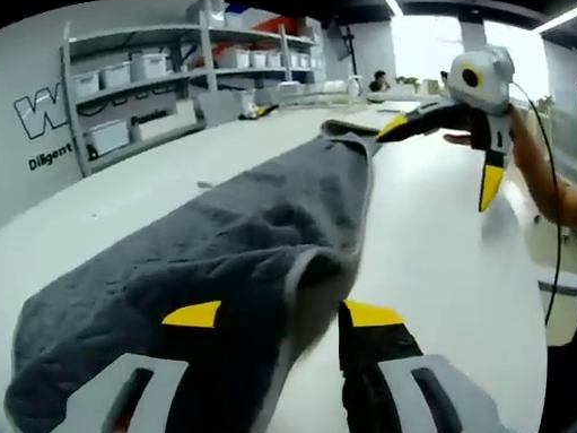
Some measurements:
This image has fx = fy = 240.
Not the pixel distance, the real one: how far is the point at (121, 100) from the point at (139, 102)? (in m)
0.24 meters
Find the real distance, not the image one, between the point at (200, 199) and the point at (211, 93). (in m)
2.20 meters
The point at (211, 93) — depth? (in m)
2.06 meters
